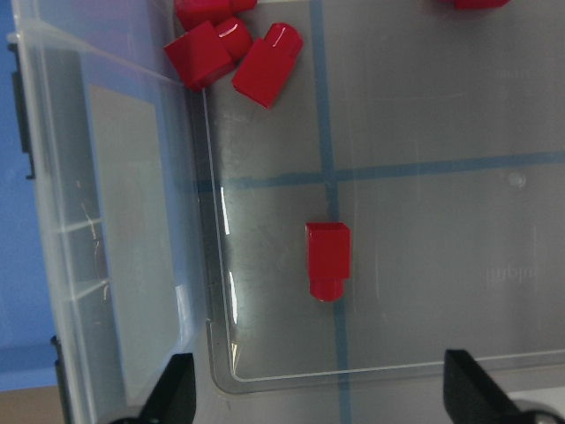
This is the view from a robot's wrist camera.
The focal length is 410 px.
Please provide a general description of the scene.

A translucent plastic container holds several red objects, with most of them gathered toward the upper left. Blue lines cross beneath or along the bottom of the container, and dark gripper parts are visible at the lower edge of the photo.

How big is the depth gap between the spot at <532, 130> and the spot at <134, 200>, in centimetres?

11.0 centimeters

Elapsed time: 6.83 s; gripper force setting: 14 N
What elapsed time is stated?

The stated elapsed time is 6.83 s.

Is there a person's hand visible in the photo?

No, none is visible.

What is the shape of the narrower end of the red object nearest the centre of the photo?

The narrower end appears to be a short, rounded knob.

